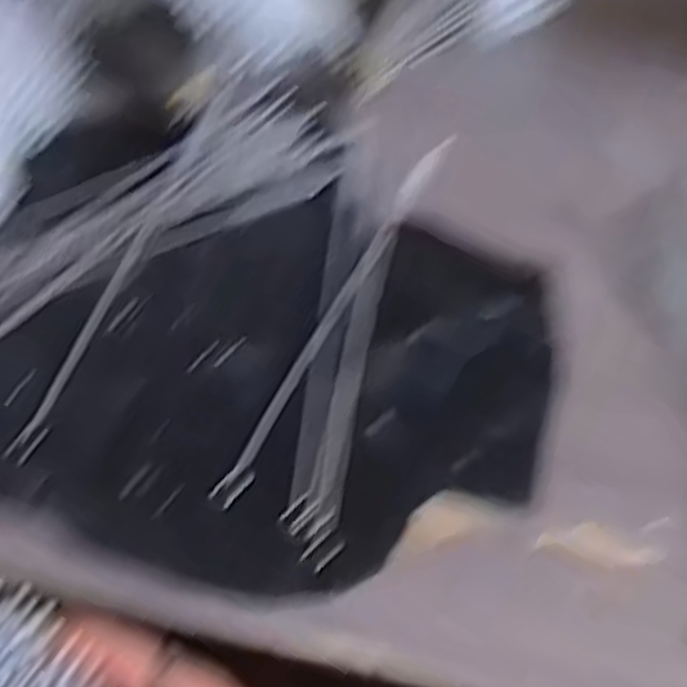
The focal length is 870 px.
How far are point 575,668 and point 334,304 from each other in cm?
20.6

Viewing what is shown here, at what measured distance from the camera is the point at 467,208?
48.9 cm

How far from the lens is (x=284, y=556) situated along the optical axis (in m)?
0.406

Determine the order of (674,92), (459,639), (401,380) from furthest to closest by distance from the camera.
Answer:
1. (674,92)
2. (401,380)
3. (459,639)

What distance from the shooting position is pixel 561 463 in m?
0.428

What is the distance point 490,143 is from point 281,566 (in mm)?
268

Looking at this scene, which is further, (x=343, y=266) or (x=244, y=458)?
(x=343, y=266)

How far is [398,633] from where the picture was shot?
0.397 m

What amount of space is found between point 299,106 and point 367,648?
301 mm

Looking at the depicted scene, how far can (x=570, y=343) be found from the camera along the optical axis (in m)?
0.457

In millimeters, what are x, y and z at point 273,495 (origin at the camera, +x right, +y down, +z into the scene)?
(-33, 71, 418)

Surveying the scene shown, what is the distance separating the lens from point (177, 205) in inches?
19.30

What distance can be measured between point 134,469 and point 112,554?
0.040m

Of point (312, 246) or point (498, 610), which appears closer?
point (498, 610)

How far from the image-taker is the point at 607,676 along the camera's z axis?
0.389m

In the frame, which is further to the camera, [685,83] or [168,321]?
[685,83]

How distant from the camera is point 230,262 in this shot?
48.1cm

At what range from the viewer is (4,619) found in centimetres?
29.5

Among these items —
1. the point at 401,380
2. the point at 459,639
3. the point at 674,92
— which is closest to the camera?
the point at 459,639

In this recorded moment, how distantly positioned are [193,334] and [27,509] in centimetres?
11.7

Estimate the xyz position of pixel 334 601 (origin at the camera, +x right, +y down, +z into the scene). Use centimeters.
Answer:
(-0.4, 11.3, 39.8)

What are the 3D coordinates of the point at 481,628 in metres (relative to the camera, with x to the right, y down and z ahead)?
(0.061, 0.125, 0.400)

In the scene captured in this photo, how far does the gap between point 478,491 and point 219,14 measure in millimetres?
275
